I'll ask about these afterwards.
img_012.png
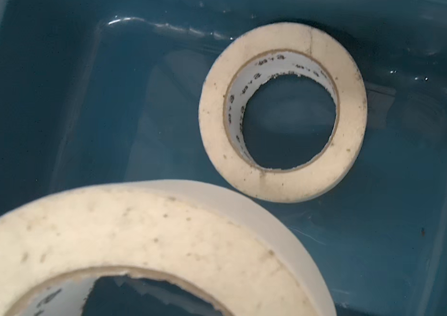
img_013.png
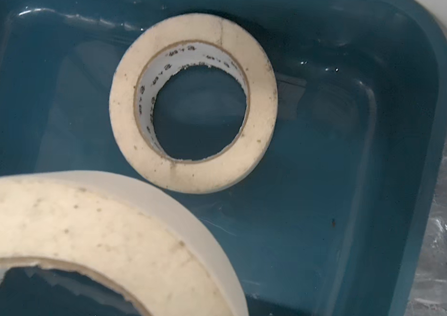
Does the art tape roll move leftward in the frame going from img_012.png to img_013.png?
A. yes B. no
A
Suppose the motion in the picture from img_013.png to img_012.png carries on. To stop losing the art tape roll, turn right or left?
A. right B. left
A
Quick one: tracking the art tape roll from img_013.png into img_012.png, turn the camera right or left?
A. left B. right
B
